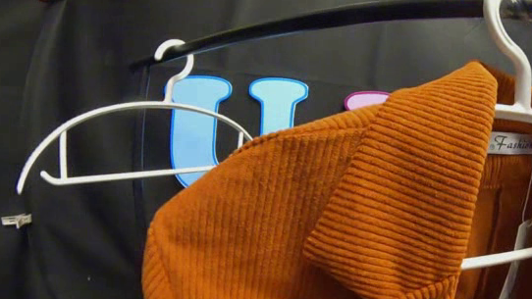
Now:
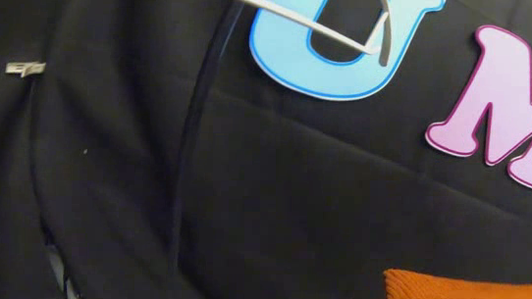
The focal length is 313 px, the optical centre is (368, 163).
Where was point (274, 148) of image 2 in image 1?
hidden
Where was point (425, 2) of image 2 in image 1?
[292, 95]
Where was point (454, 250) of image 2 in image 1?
hidden
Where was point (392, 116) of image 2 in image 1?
hidden
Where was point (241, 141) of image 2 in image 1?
hidden
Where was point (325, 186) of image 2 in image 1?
hidden
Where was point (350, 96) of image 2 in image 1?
hidden
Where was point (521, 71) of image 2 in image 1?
hidden
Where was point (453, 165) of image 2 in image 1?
hidden
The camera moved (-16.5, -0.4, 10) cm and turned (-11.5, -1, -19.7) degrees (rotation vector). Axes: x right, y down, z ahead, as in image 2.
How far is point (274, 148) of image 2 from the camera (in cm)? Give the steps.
In image 1: hidden, so can't triangulate
Depth: about 55.3 cm
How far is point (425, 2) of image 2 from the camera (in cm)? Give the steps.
In image 1: (292, 95)
Lens distortion: too large to triangulate
Depth: about 48.1 cm
